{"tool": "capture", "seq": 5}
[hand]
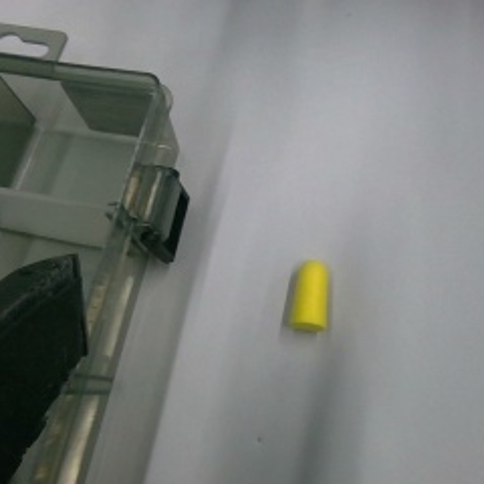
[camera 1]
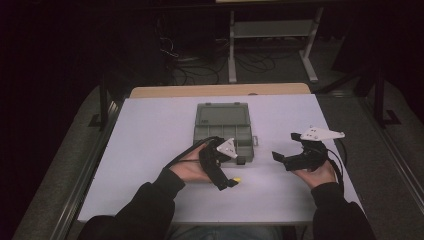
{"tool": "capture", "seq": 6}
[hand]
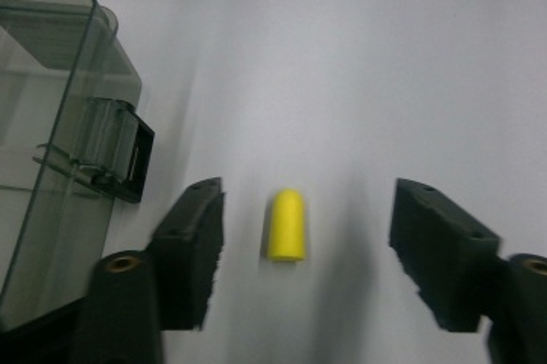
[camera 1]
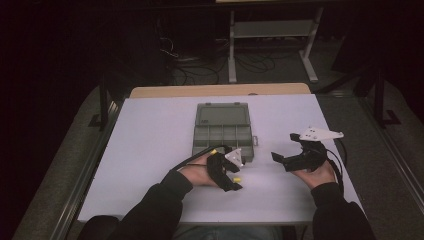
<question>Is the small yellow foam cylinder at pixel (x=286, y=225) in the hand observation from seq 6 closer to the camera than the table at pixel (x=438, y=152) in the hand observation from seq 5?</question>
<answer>Yes</answer>
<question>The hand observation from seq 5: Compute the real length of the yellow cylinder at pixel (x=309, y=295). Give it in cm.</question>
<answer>~2.4 cm</answer>
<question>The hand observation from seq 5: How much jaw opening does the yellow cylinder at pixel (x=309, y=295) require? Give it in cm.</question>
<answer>~1.1 cm</answer>
